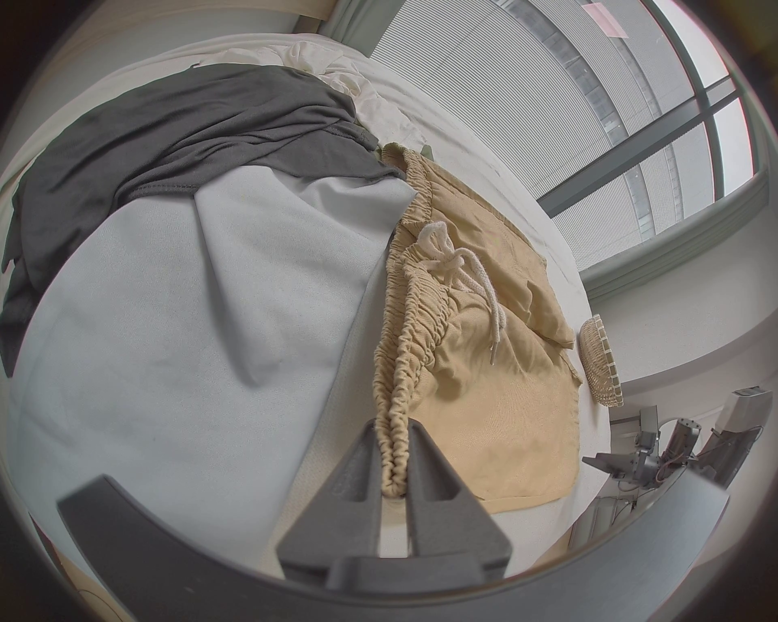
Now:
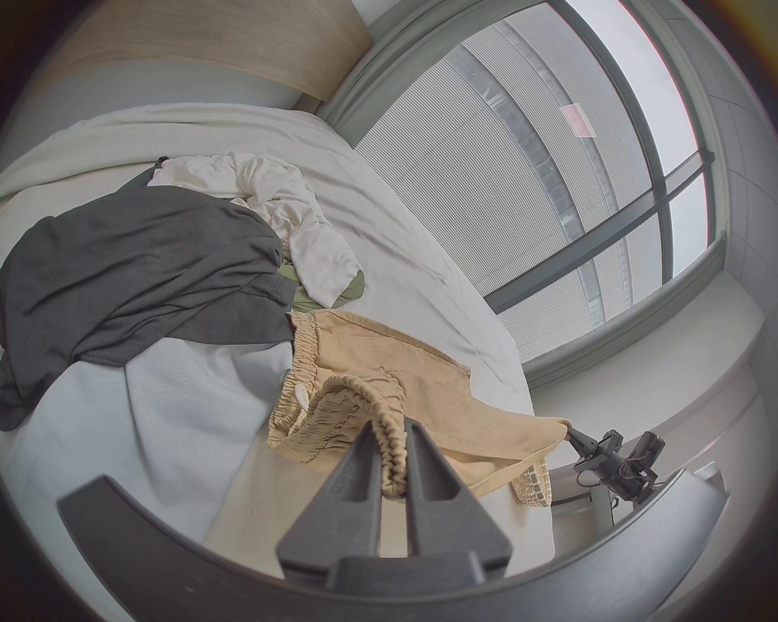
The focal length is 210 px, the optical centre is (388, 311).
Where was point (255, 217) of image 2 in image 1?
[318, 80]
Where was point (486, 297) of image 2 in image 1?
[537, 200]
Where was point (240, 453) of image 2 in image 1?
[355, 300]
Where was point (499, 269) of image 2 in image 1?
[548, 169]
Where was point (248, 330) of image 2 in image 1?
[344, 163]
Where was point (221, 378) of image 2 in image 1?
[322, 210]
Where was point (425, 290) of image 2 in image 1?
[486, 176]
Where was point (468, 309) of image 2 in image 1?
[526, 204]
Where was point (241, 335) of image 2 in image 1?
[337, 168]
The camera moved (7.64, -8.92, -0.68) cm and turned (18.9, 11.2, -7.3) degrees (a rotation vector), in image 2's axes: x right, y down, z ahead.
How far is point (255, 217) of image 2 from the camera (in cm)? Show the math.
Same point in image 1: (318, 80)
Lens distortion: too large to triangulate
Depth by eye ≈ 21.0 cm
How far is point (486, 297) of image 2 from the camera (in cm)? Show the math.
Same point in image 1: (537, 200)
Lens distortion: too large to triangulate
Depth by eye ≈ 147.4 cm
